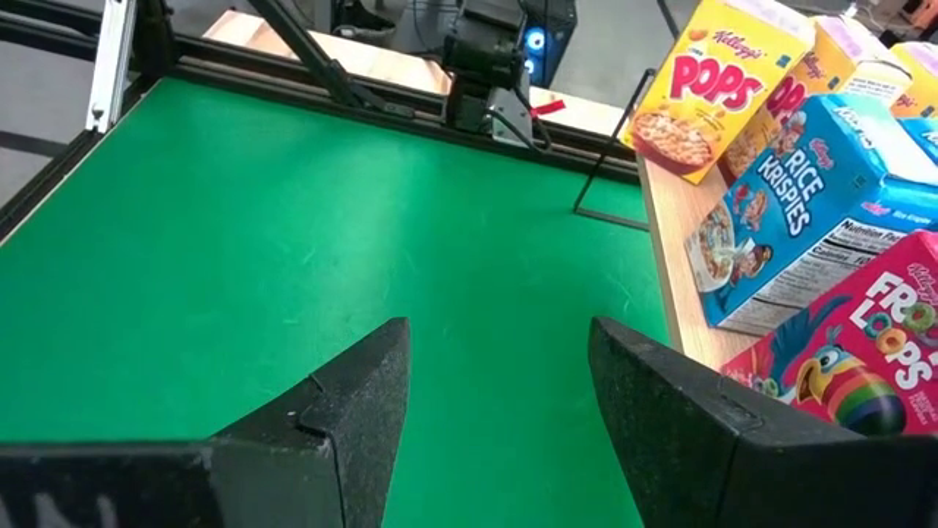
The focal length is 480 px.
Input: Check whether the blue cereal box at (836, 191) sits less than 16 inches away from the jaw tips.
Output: yes
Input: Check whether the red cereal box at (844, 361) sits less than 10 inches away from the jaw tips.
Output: yes
